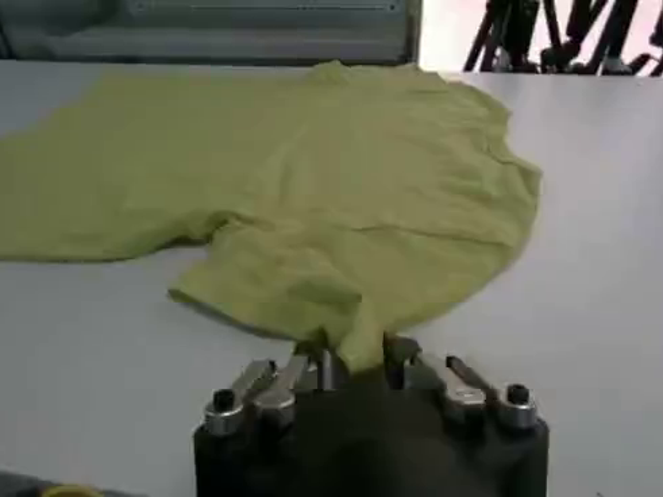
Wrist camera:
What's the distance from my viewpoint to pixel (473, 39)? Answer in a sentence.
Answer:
It's about 132.3 cm away.
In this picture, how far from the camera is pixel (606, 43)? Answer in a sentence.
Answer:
The depth is 103.8 cm.
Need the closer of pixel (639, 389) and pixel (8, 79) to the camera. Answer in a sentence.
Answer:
Pixel (639, 389) is nearer the lens.
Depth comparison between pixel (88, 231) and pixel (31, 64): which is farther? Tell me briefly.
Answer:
Probably pixel (31, 64).
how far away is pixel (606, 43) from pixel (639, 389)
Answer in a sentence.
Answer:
I get 112.0 cm.
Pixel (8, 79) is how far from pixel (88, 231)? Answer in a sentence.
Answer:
That's roughly 47.2 cm.
